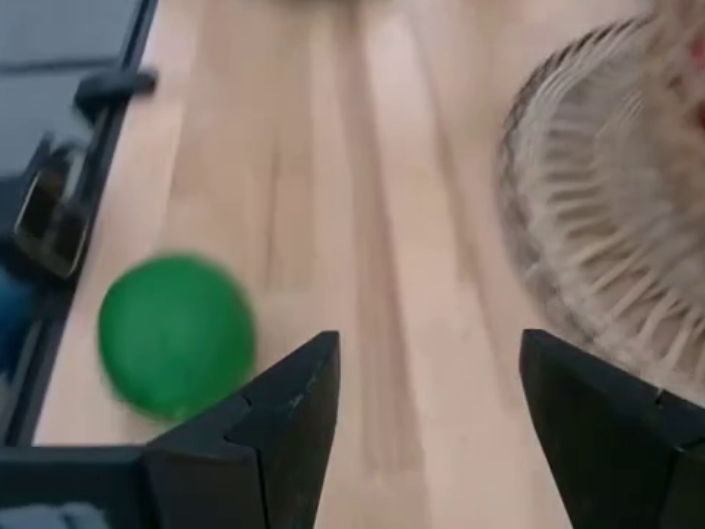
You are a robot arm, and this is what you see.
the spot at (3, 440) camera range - 23.6 cm
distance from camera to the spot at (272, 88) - 36.2 cm
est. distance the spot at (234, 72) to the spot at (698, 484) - 39.1 cm
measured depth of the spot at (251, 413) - 6.7 cm
